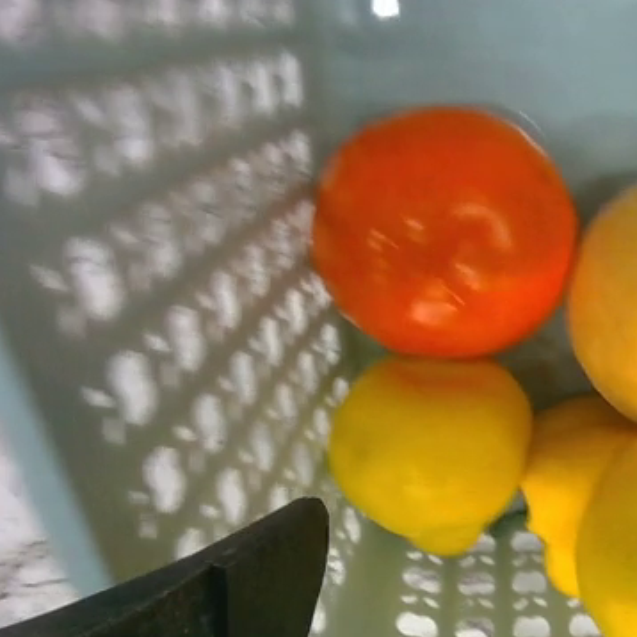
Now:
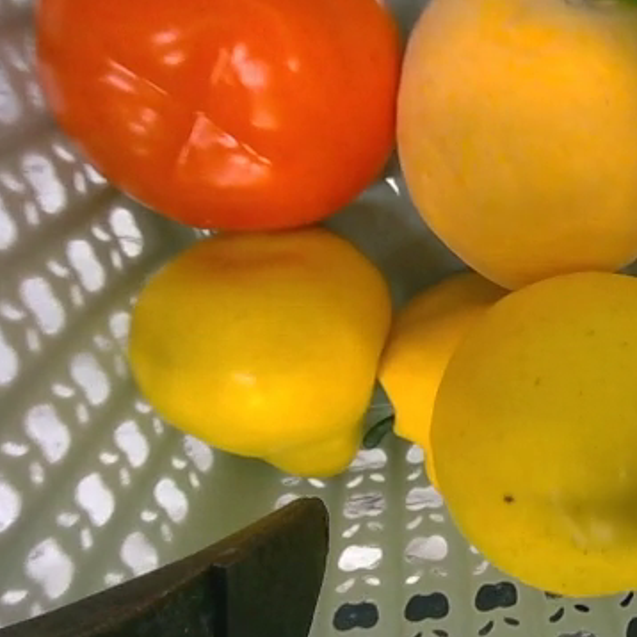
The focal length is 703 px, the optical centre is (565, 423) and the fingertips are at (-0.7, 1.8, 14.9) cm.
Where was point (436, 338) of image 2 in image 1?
[574, 458]
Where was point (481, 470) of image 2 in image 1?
[629, 579]
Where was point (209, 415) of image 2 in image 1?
[385, 500]
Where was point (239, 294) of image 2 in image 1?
[429, 407]
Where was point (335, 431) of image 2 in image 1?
[477, 522]
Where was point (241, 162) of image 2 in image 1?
[446, 306]
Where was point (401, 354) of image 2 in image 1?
[543, 467]
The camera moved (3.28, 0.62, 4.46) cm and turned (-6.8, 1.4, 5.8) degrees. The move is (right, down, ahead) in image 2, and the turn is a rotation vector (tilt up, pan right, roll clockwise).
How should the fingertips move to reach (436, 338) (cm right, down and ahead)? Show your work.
Same point in image 1: (574, 458)
Lens distortion: small
With the camera's turn undone = (574, 458) rotated by (6.8, -1.4, -5.8) degrees = (556, 374)
Shift in x = 556 - 436 = 120 px
Pixels from centre = 556 - 565 = -9 px
Depth = (focal length * move right - pixels from centre * move ahead) / shift = (703 * 3.28 - (-9) * 4.46) / 120 = (2305.84 - (-40.14)) / 120 = 2345.98 / 120 = 19.5 cm
Right of the camera = (x - centre x) * depth / focal length = (436 - 565) * 19.5 / 703 = -3.6 cm
Down from the camera = (y - centre y) * depth / focal length = (338 - 423) * 19.5 / 703 = -2.4 cm
Offset = (right, down, depth) - fingertips = (-3.6, -2.4, 19.5) - (-0.7, 1.8, 14.9) = (-2.9, -4.2, 4.6) cm
If I closed now, would that point be between the fingertips? no
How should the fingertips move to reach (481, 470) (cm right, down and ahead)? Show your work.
Same point in image 1: (629, 579)
Lens distortion: small
With the camera's turn undone = (629, 579) rotated by (6.8, -1.4, -5.8) degrees = (622, 487)
Shift in x = 622 - 481 = 141 px
Pixels from centre = 622 - 565 = 57 px
Depth = (focal length * move right - pixels from centre * move ahead) / shift = (703 * 3.28 - 57 * 4.46) / 141 = (2305.84 - 254.22) / 141 = 2051.62 / 141 = 14.6 cm
Right of the camera = (x - centre x) * depth / focal length = (481 - 565) * 14.6 / 703 = -1.7 cm
Down from the camera = (y - centre y) * depth / focal length = (470 - 423) * 14.6 / 703 = 1.0 cm
Offset = (right, down, depth) - fingertips = (-1.7, 1.0, 14.6) - (-0.7, 1.8, 14.9) = (-1.0, -0.8, -0.3) cm
If I closed now, would that point be between the fingertips? yes
